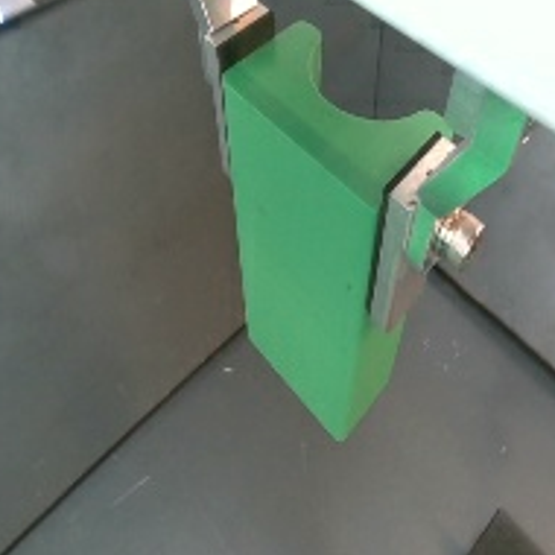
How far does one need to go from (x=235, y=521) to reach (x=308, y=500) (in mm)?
51

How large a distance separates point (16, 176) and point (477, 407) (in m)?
0.346

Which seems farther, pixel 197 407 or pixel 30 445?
pixel 197 407

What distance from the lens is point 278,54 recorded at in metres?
0.136

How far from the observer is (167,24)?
0.341 metres

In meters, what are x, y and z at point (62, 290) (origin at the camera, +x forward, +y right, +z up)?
(0.308, -0.143, -0.007)

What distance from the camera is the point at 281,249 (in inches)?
5.88

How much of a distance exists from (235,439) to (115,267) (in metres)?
0.126

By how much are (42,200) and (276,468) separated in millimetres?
208

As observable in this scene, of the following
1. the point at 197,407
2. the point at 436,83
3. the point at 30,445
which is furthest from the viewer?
the point at 436,83

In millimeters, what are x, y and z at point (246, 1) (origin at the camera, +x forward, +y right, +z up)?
(137, -9, 61)

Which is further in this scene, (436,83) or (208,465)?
(436,83)

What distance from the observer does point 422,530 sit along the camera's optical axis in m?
0.300

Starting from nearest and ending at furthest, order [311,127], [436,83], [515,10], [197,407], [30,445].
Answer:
[515,10], [311,127], [30,445], [197,407], [436,83]

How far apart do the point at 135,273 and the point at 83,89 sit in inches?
3.87

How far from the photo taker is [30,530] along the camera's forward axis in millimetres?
302

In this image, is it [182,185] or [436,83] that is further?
[436,83]

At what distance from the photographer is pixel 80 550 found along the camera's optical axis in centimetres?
29.8

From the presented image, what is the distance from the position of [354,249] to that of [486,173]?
0.118ft

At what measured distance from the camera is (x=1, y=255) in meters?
0.290

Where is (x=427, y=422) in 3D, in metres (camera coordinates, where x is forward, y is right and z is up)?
(0.338, 0.114, -0.083)

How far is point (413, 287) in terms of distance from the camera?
0.127 meters

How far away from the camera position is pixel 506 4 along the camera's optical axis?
6.5cm
